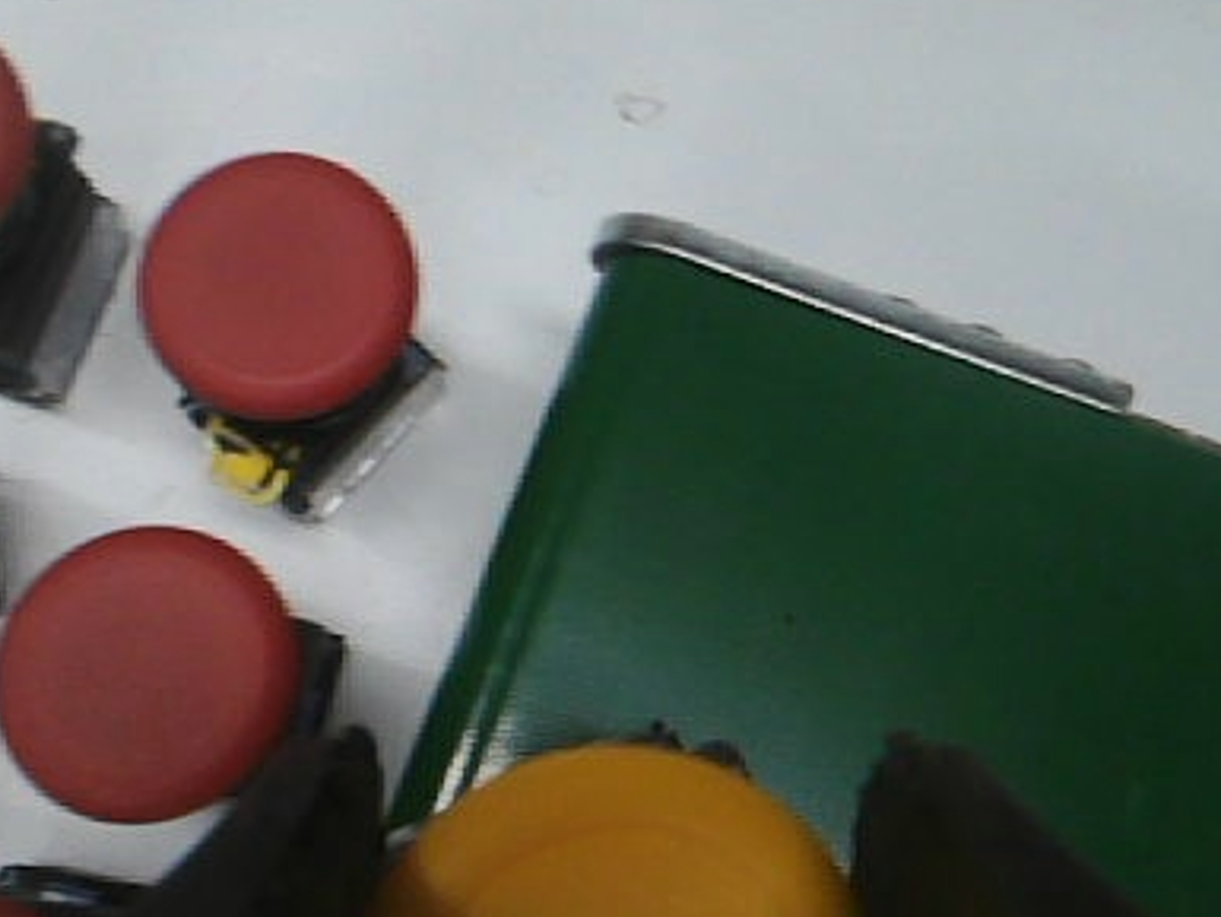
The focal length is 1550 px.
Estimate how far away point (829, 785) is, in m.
0.214
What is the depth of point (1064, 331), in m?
0.303
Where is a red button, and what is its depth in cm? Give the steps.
Position in the image: (277, 274)
Opposite edges: (186, 381), (376, 190)
Size in pixels = sqrt((376 - 186)^2 + (381 - 190)^2) = 269 px
Physical size: about 3.8 cm
Distance from the camera = focal length * physical size / size in pixels = 1550 * 3.8 / 269 = 21.9 cm
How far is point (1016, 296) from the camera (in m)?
0.304
